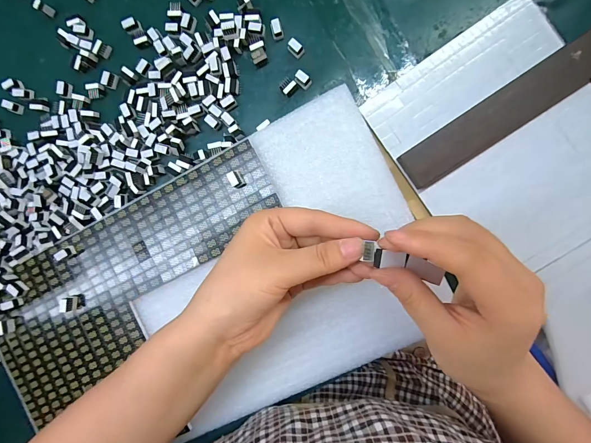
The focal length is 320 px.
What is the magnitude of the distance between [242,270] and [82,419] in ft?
0.51

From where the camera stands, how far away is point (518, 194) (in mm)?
255

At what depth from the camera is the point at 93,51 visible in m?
0.29

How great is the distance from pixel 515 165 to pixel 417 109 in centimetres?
8.7

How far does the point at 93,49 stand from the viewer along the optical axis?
0.29 meters

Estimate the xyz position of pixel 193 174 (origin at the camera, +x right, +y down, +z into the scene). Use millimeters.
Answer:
(-87, -40, 273)

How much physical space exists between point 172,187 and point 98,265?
0.10 m

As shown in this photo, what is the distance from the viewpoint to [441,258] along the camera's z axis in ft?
0.52

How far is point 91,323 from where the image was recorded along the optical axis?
288 millimetres

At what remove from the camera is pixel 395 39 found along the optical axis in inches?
10.45

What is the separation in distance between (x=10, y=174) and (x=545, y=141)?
0.46 m

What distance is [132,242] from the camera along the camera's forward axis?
0.28m

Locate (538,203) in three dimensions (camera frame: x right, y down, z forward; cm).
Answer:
(18.9, -1.4, 25.3)

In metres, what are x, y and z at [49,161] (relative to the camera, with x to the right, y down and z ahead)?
(-0.222, -0.054, 0.291)

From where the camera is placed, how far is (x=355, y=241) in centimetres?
19.2

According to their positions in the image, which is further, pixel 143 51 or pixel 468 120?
pixel 143 51

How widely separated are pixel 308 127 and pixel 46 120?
24.1 centimetres

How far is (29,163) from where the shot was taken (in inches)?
11.62

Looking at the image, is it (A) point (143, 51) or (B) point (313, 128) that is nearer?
(B) point (313, 128)

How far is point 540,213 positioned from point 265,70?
25.2 centimetres

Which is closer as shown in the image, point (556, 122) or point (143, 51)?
point (556, 122)
